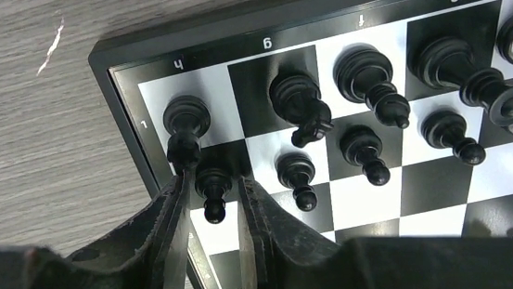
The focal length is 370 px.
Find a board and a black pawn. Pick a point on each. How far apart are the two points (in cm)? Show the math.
Board: at (433, 196), depth ≈ 16.7 cm
Black pawn: at (362, 147), depth ≈ 14.0 cm
Gap across the image ≈ 4.9 cm
Depth gap = 16.7 - 14.0 = 2.7 cm
Straight-line distance = √(gap across the image² + depth gap²) = √(4.9² + 2.7²) = 5.6 cm
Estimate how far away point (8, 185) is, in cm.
17.2
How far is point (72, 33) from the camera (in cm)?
13.5
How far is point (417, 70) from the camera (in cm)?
12.8
